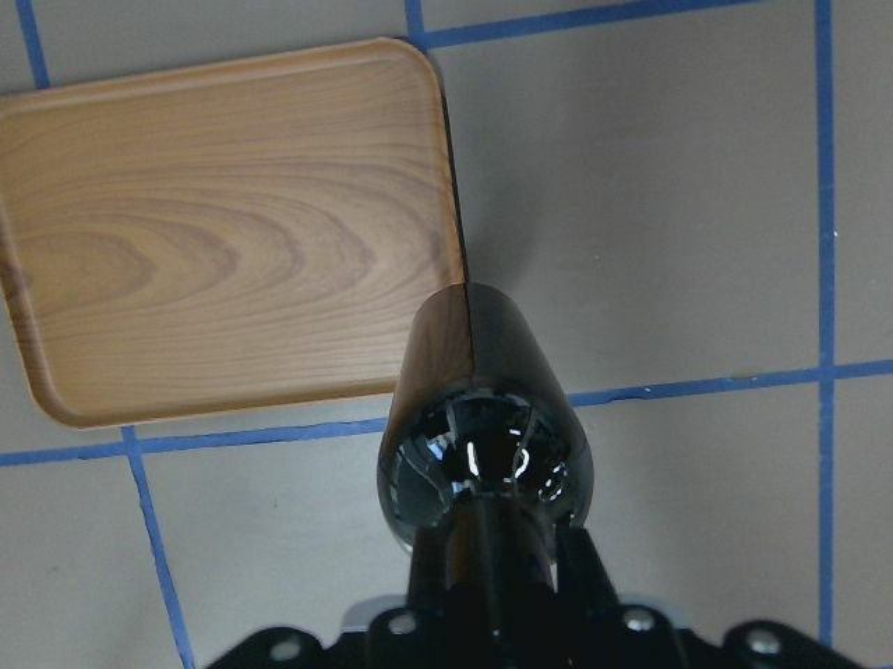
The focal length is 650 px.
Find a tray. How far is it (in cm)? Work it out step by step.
Position in the image: (230, 233)
Edges: (205, 66), (249, 406)
Size in pixels = √((249 − 205)² + (406 − 66)²) = 343 px
Physical size ≈ 22.3 cm
Distance from the camera = focal length × physical size ÷ size in pixels = 650 × 22.3 ÷ 343 = 42.3 cm
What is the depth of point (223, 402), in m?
0.451
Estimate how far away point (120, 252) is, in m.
0.429
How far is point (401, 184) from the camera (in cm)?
41.1
